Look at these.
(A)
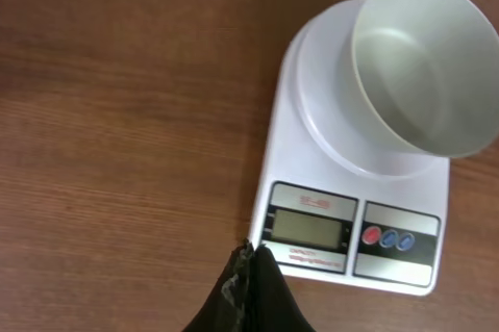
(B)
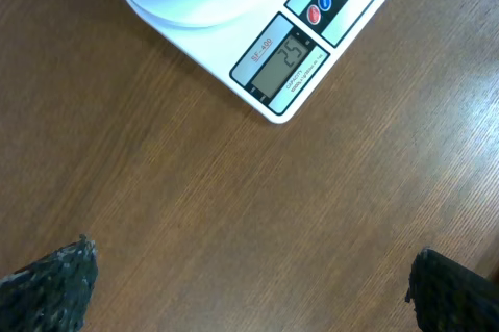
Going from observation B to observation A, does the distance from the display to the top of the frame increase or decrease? Increase.
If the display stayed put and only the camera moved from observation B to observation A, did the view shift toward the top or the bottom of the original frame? The top.
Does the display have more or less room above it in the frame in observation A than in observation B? More.
